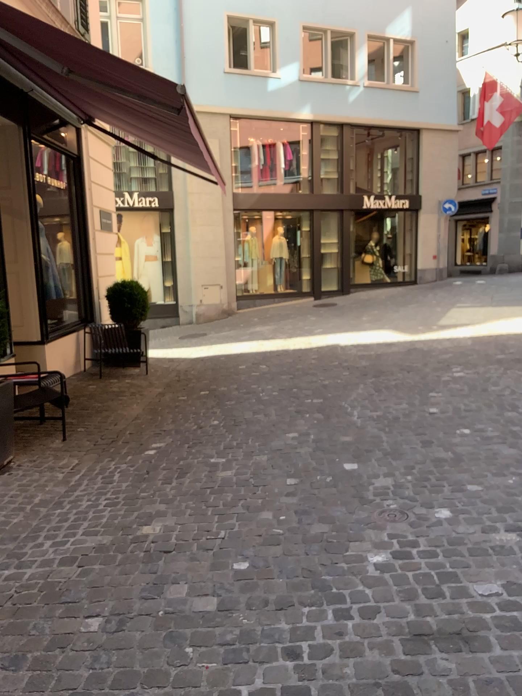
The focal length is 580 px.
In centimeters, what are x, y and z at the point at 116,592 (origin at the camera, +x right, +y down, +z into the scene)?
(-61, 103, 244)

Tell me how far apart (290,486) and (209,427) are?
1615 mm

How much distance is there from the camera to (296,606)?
2246 millimetres

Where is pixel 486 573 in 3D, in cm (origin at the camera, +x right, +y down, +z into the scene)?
(91, 92, 236)

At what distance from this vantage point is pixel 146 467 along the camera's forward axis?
159 inches

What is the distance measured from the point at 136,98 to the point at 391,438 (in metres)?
3.15

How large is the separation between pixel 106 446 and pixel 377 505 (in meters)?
2.43

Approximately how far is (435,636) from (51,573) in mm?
1693

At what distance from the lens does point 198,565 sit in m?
2.60

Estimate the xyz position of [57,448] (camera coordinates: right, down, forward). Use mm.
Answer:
(-1642, 822, 4656)

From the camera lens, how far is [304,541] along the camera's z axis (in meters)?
2.75

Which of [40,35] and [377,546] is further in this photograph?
[40,35]

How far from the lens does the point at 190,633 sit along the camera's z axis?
6.97 ft

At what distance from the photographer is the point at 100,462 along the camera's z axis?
13.9 ft

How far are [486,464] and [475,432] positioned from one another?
65 centimetres

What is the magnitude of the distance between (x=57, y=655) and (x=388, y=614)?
121 cm

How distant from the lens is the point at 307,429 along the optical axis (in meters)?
4.61

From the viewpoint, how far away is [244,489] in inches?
137

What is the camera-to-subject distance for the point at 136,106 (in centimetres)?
444

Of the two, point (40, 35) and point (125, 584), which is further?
point (40, 35)
